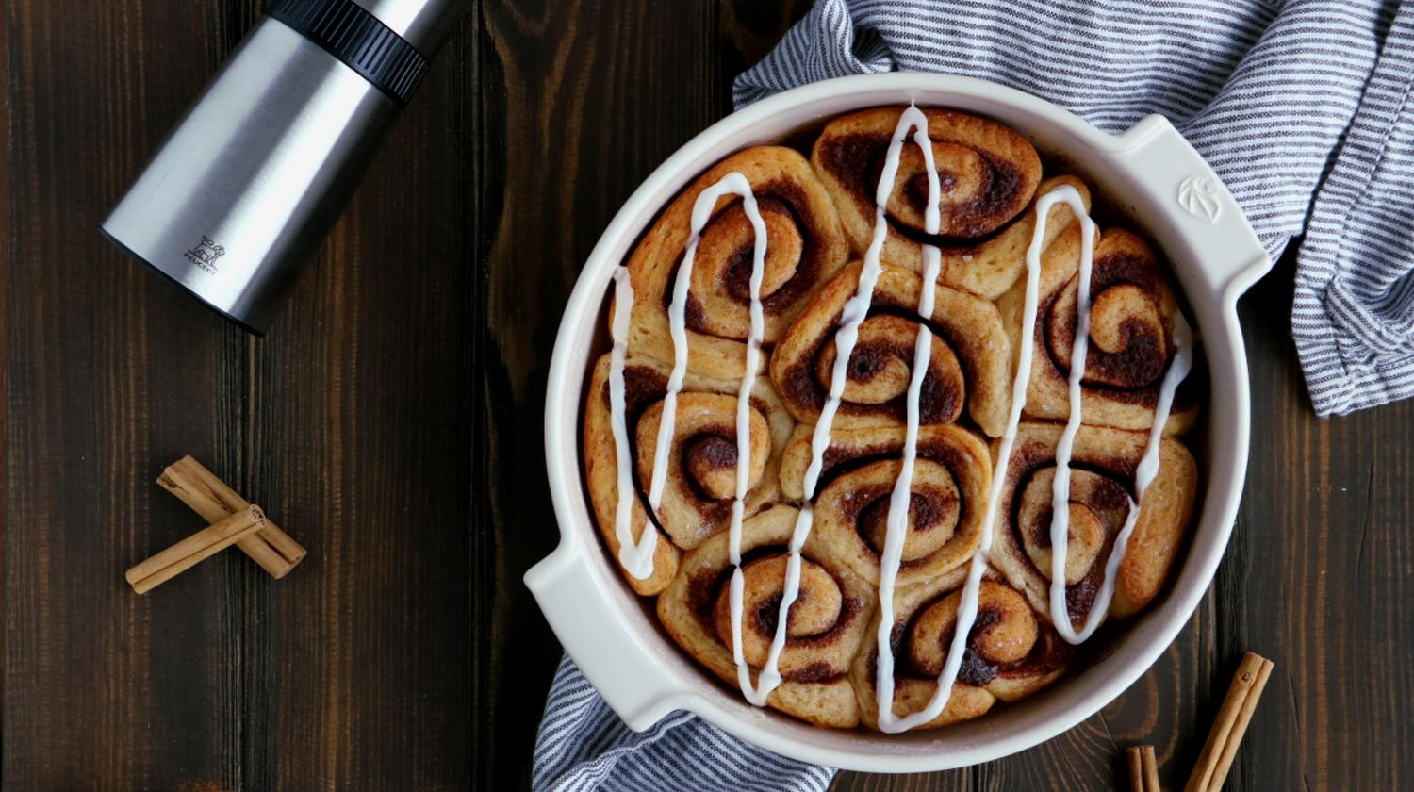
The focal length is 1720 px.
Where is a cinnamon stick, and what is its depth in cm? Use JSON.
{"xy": [225, 505], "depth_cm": 73.9}
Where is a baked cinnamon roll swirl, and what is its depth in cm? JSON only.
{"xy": [966, 184], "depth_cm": 65.8}
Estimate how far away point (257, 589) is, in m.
0.752
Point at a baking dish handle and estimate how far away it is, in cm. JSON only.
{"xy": [1195, 211], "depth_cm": 64.0}
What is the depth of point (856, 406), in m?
0.663
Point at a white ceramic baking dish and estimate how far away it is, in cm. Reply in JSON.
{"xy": [1068, 701], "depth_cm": 65.7}
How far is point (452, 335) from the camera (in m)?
0.746
